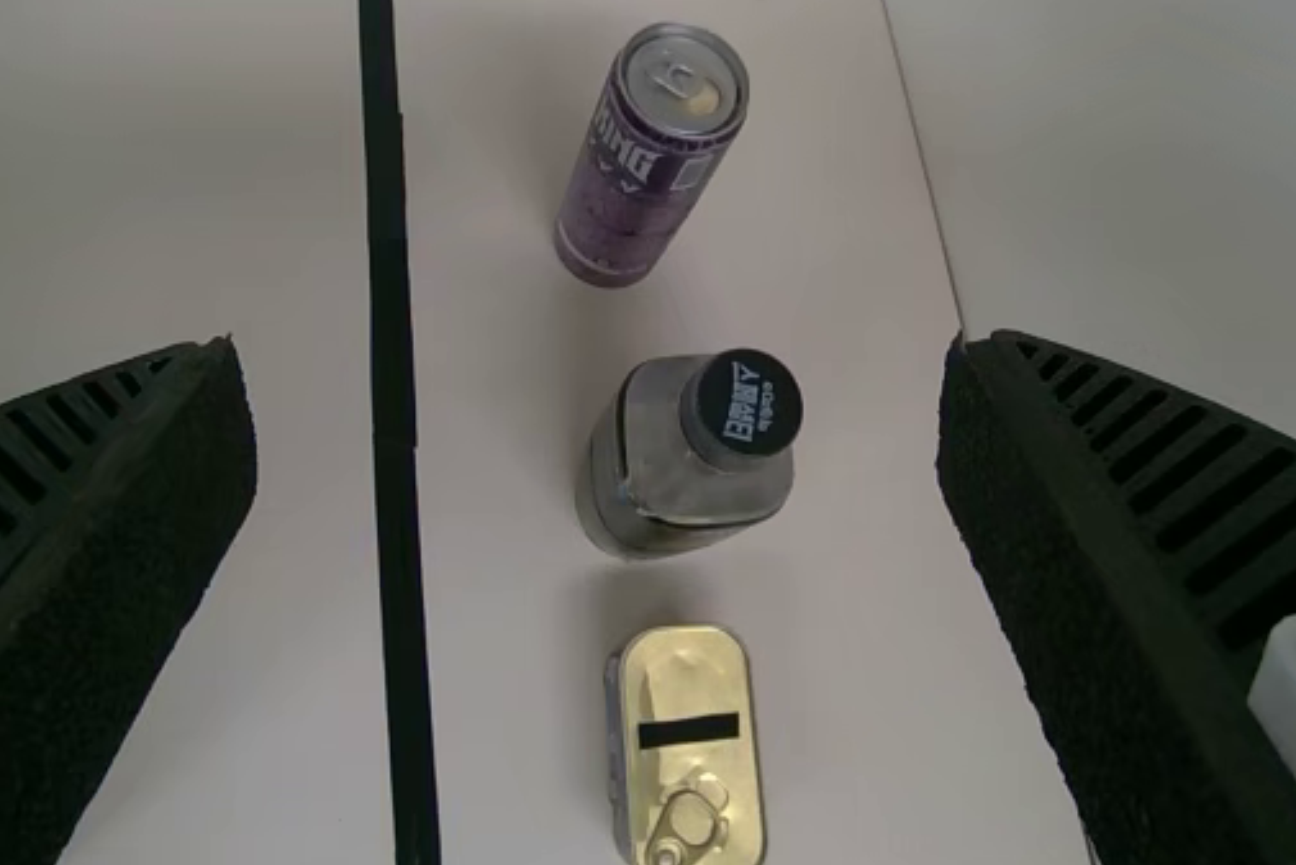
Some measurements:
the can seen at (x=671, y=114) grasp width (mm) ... 53
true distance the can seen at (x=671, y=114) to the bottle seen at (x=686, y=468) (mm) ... 137
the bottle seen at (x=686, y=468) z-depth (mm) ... 356
